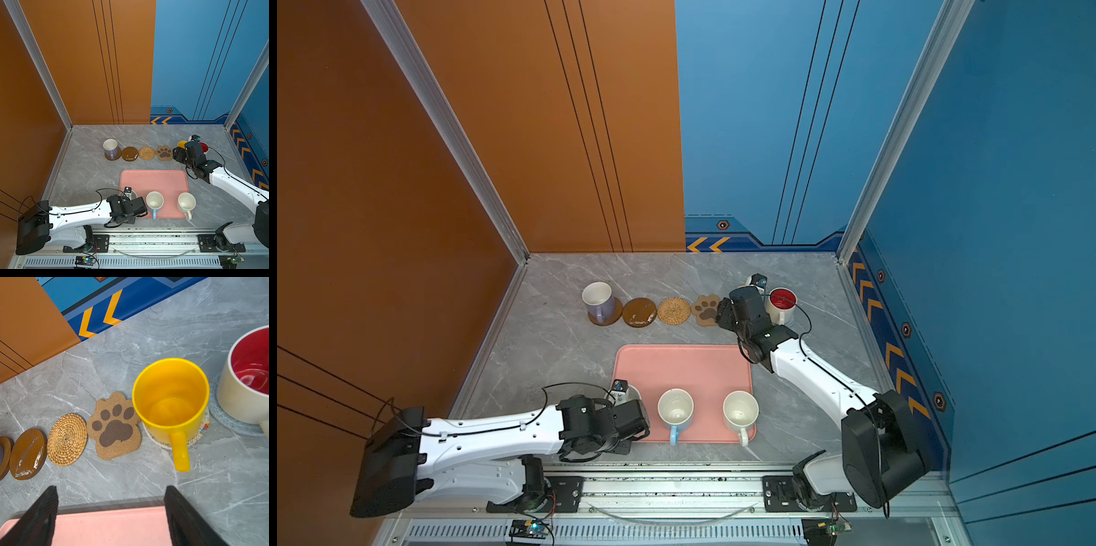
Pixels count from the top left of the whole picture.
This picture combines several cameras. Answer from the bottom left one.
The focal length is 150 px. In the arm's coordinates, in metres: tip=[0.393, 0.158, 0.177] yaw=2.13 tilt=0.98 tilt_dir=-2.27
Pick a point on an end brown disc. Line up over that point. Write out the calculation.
End brown disc: pixel (5, 461)
Going straight down, the gripper lands at: (157, 488)
Error right in the image ≈ -0.356 m
Error up in the image ≈ 0.054 m
Image right, in the arm's axes = (cos(yaw), sin(yaw)) = (cos(2.13), sin(2.13)) = (-0.531, 0.848)
Image up, in the arm's axes = (-sin(yaw), cos(yaw)) = (-0.848, -0.531)
Move = error right × image right + error up × image up = -0.356 × (-0.531, 0.848) + 0.054 × (-0.848, -0.531) = (0.143, -0.331) m
Target = tip + move = (0.393, 0.158) + (0.143, -0.331) = (0.536, -0.173) m
Length of the move = √(0.143² + (-0.331)²) = 0.361 m
Lined up to begin with (within 0.02 m)? 0.361 ≥ 0.02, so no
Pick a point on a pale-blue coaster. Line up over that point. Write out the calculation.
Pale-blue coaster: pixel (229, 418)
Going straight down, the gripper lands at: (157, 488)
Error right in the image ≈ 0.114 m
Error up in the image ≈ 0.084 m
Image right, in the arm's axes = (cos(yaw), sin(yaw)) = (cos(2.13), sin(2.13)) = (-0.531, 0.848)
Image up, in the arm's axes = (-sin(yaw), cos(yaw)) = (-0.848, -0.531)
Move = error right × image right + error up × image up = 0.114 × (-0.531, 0.848) + 0.084 × (-0.848, -0.531) = (-0.132, 0.052) m
Target = tip + move = (0.393, 0.158) + (-0.132, 0.052) = (0.261, 0.210) m
Length of the move = √((-0.132)² + 0.052²) = 0.142 m
Lined up to begin with (within 0.02 m)? 0.142 ≥ 0.02, so no
